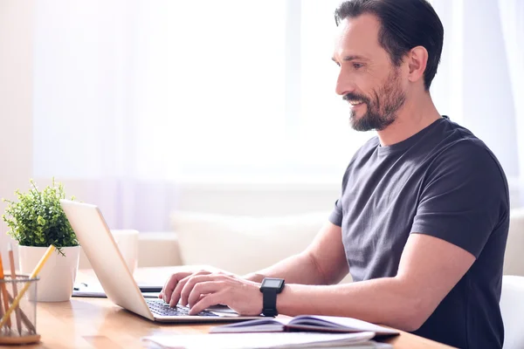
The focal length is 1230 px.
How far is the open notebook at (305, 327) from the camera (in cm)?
152.0
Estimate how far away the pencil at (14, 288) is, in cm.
147.9
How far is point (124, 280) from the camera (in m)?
1.65
